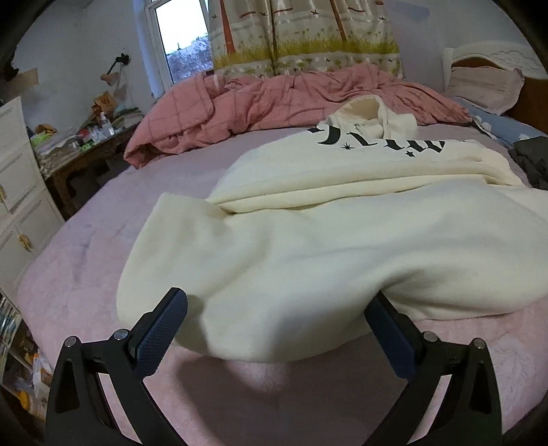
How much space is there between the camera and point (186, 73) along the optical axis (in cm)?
121.6

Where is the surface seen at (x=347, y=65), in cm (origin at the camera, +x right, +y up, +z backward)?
(44.7, 96.9, -90.9)

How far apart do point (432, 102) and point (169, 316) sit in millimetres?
842

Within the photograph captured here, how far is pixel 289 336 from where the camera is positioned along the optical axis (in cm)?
10.2

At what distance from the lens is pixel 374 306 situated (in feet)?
0.306

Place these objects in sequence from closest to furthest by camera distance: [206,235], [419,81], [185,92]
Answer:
[206,235] → [185,92] → [419,81]

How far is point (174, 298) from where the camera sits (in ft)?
0.317

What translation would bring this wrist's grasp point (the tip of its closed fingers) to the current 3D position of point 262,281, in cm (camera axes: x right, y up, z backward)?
(-0.6, 0.2, -0.2)

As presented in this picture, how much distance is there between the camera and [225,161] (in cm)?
47.0

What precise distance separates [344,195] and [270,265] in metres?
0.098

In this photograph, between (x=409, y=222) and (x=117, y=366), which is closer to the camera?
(x=117, y=366)

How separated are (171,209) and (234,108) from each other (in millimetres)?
597

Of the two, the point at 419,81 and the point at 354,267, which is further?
the point at 419,81

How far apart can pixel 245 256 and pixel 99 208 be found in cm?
57.8

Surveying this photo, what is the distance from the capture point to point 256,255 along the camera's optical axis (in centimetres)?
15.1

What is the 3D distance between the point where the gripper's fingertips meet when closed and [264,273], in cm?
1.1

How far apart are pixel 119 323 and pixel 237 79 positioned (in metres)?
1.045

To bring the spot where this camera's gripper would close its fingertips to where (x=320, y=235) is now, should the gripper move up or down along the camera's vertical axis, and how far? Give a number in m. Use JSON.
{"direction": "up", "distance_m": 0.030}

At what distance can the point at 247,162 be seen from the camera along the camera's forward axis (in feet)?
0.867

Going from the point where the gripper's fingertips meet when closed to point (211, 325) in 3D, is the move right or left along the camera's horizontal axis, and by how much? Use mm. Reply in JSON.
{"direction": "left", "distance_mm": 36}

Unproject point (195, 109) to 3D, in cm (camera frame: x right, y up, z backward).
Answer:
(-26.0, 40.8, -60.2)

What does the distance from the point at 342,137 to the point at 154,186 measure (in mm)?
430

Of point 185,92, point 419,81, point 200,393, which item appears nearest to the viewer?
point 200,393

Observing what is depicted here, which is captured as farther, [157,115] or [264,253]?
[157,115]

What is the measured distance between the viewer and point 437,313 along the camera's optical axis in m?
0.097

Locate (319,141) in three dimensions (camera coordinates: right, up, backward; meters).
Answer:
(0.064, 0.118, -0.264)

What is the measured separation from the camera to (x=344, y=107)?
0.469 meters
